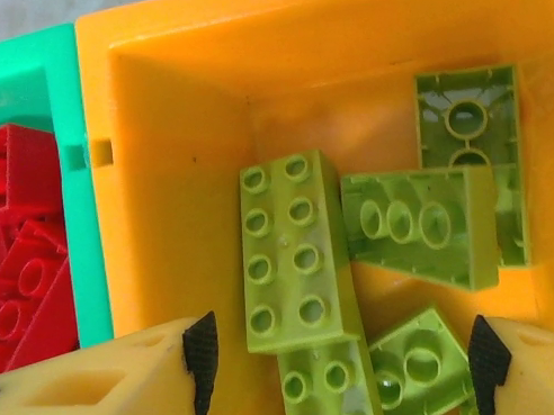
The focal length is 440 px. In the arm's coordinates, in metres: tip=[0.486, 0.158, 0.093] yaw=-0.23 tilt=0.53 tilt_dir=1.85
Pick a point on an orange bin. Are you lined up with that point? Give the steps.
Orange bin: pixel (210, 82)
Where the gripper would land: (397, 267)
Error right in the picture ≈ -0.054 m
Error up in the picture ≈ 0.065 m
Picture right, in the arm's axes = (cos(yaw), sin(yaw)) = (cos(-0.23), sin(-0.23)) = (0.974, -0.228)
Picture up, in the arm's axes = (-sin(yaw), cos(yaw)) = (0.228, 0.974)
Move = error right × picture right + error up × picture up = -0.054 × (0.974, -0.228) + 0.065 × (0.228, 0.974) = (-0.038, 0.076) m
New position = tip + move = (0.486, 0.158) + (-0.038, 0.076) = (0.448, 0.234) m
Distance to move = √((-0.038)² + 0.076²) = 0.085 m
Lined up (within 0.02 m)? 0.085 ≥ 0.02, so no
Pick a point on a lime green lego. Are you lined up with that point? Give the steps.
Lime green lego: pixel (425, 223)
Where the gripper would land: (397, 267)
Error right in the picture ≈ 0.014 m
Error up in the picture ≈ 0.021 m
Picture right, in the arm's axes = (cos(yaw), sin(yaw)) = (cos(-0.23), sin(-0.23)) = (0.974, -0.228)
Picture up, in the arm's axes = (-sin(yaw), cos(yaw)) = (0.228, 0.974)
Move = error right × picture right + error up × picture up = 0.014 × (0.974, -0.228) + 0.021 × (0.228, 0.974) = (0.018, 0.017) m
New position = tip + move = (0.486, 0.158) + (0.018, 0.017) = (0.504, 0.175) m
Distance to move = √(0.018² + 0.017²) = 0.025 m
Lined up (within 0.02 m)? 0.025 ≥ 0.02, so no
